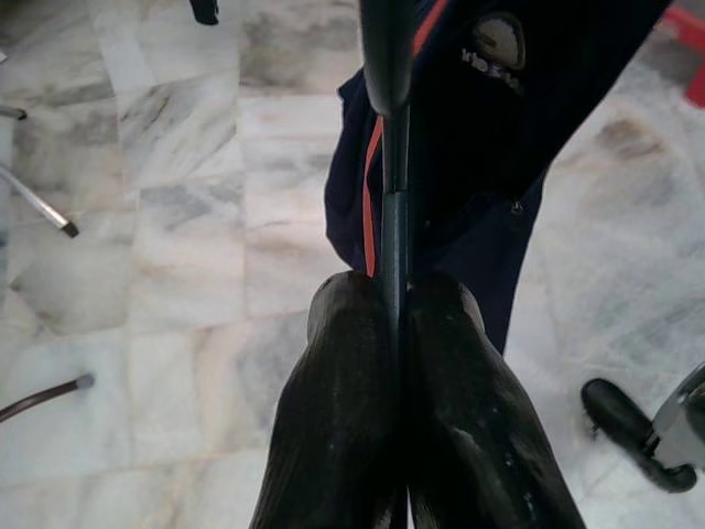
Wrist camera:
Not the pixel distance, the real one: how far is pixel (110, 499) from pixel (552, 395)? 81.8 centimetres
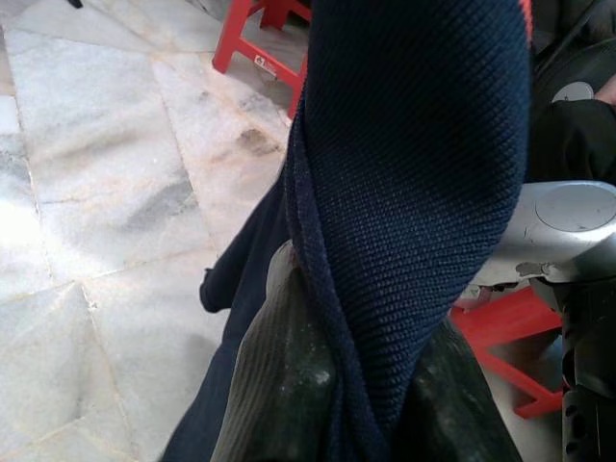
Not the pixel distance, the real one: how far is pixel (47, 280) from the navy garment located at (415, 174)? 86.8 centimetres
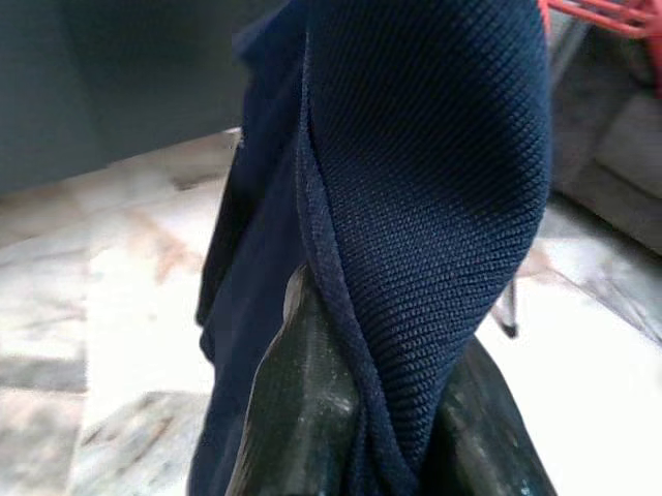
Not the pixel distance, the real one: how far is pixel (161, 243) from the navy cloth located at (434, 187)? 99.1 centimetres
